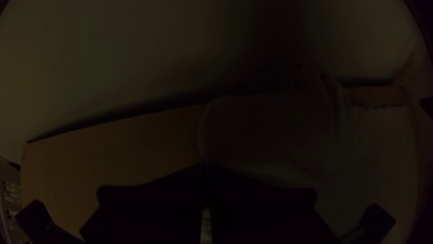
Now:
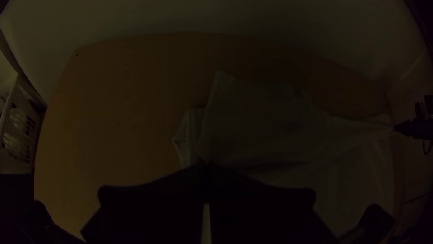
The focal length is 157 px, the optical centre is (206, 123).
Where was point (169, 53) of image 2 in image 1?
[99, 172]
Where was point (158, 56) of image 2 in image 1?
[88, 179]
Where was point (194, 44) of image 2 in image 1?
[133, 143]
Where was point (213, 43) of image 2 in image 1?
[166, 132]
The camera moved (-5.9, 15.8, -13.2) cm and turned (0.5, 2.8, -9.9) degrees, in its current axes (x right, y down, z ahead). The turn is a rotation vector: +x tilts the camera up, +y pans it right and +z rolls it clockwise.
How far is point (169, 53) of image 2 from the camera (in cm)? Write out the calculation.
In image 1: (99, 172)
Lens distortion: too large to triangulate
Depth by eye ≈ 25.5 cm
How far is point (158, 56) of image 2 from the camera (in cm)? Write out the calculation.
In image 1: (88, 179)
Lens distortion: too large to triangulate
Depth by eye ≈ 25.1 cm
